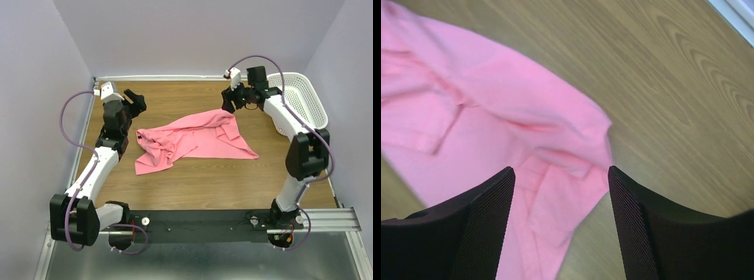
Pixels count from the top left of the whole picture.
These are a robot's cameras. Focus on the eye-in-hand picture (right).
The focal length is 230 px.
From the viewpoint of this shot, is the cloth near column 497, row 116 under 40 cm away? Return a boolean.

true

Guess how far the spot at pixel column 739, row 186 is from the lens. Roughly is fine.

around 31 cm

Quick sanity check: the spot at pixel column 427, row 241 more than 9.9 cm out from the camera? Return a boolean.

false

